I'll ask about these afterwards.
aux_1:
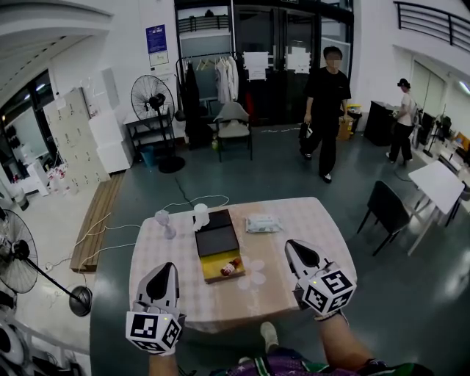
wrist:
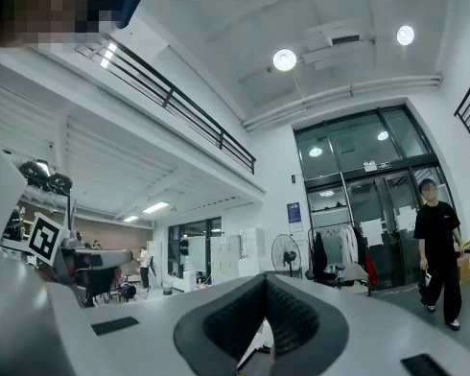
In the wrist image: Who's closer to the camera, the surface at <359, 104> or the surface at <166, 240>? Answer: the surface at <359, 104>
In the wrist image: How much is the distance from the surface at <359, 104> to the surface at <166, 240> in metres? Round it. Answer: about 8.5 m
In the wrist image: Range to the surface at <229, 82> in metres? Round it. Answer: about 4.0 m
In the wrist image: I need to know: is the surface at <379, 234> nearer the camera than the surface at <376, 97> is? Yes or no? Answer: yes
